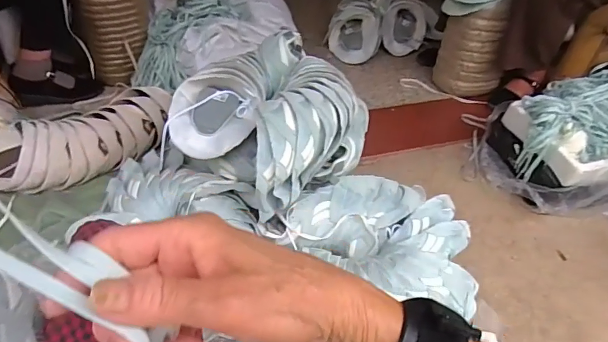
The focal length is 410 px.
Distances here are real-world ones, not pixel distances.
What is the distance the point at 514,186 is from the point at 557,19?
0.468 meters

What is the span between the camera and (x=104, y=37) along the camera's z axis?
1.146 m

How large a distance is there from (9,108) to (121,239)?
99.9 centimetres

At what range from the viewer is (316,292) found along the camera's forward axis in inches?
7.23

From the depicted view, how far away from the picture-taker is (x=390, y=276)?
0.698 meters

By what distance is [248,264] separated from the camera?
18.5 centimetres

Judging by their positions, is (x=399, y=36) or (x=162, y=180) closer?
(x=162, y=180)

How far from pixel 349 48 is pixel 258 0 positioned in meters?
0.380

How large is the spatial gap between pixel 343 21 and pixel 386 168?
0.698m

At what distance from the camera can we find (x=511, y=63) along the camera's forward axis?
4.073ft

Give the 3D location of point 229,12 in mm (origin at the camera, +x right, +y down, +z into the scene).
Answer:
(-237, -493, 1293)

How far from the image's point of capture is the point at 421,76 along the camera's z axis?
143.6 cm

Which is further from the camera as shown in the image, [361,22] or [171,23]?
[361,22]

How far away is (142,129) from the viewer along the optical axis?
3.174ft

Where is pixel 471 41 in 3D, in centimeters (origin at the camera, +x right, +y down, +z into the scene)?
(48.8, -37.7, 125.0)

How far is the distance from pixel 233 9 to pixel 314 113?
732 mm

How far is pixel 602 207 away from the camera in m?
1.038

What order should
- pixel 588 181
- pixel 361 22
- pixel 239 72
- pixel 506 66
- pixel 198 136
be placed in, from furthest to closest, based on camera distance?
1. pixel 361 22
2. pixel 506 66
3. pixel 588 181
4. pixel 239 72
5. pixel 198 136

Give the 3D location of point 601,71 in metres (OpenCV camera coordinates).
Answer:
(0.756, -0.249, 1.096)

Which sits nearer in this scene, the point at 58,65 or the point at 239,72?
the point at 239,72

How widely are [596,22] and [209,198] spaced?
1150mm

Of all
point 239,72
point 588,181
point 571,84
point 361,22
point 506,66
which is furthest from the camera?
point 361,22

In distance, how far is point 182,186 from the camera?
805mm
